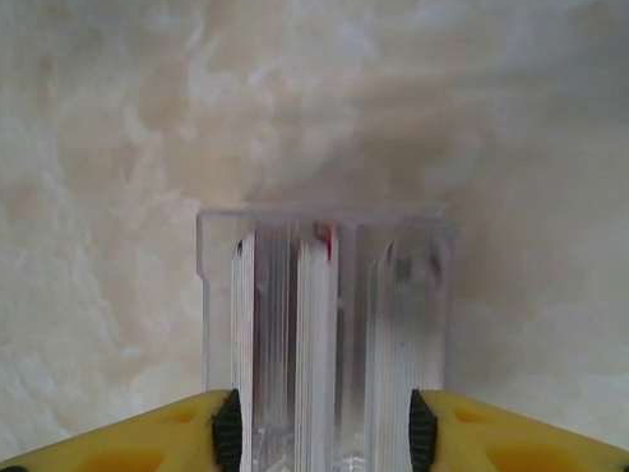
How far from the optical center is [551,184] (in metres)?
0.164

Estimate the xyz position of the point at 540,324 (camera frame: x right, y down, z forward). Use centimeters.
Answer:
(7.6, 3.0, 16.7)

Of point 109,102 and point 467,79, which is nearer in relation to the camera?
point 467,79

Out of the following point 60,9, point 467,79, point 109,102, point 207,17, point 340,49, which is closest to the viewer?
point 467,79

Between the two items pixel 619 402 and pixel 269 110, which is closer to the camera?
pixel 619 402

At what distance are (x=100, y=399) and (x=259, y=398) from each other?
169 mm

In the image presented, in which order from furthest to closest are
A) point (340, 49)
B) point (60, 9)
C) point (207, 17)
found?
point (60, 9)
point (207, 17)
point (340, 49)

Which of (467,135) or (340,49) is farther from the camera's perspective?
(340,49)

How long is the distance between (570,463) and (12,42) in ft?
1.264

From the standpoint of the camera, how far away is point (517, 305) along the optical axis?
0.171 metres

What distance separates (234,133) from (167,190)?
0.051m

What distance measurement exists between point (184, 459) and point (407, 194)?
142mm

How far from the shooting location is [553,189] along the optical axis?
0.164 m

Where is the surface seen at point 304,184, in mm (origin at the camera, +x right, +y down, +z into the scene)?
(-4, -22, 214)

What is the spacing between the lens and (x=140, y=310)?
0.271m

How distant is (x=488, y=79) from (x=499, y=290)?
7.4 cm

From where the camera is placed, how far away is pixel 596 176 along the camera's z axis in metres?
0.157

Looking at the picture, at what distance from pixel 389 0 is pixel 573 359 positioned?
145mm

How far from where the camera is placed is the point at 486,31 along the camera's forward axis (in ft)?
0.566

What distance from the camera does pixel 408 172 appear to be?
18.9cm

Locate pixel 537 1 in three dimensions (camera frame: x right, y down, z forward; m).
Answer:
(0.075, -0.078, 0.163)

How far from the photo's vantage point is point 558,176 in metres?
0.163

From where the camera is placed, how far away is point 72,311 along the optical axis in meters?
0.303
